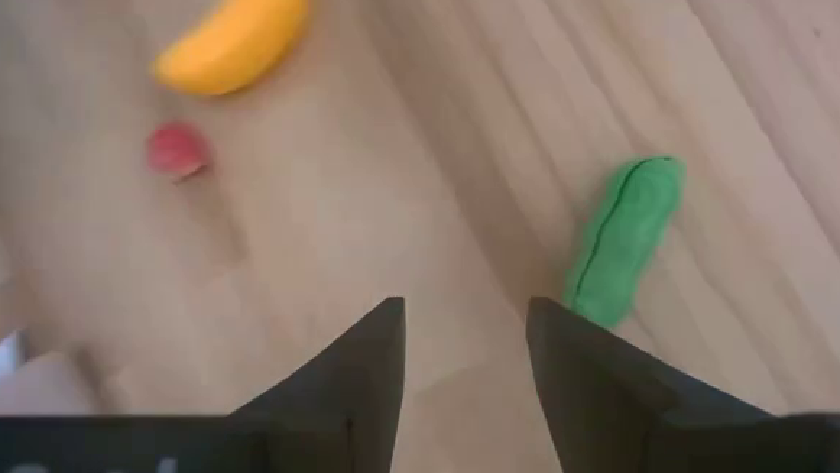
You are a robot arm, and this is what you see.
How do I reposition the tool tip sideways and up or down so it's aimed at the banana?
left by 10.1 centimeters, then up by 6.3 centimeters

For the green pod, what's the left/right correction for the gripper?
right by 7.5 centimeters

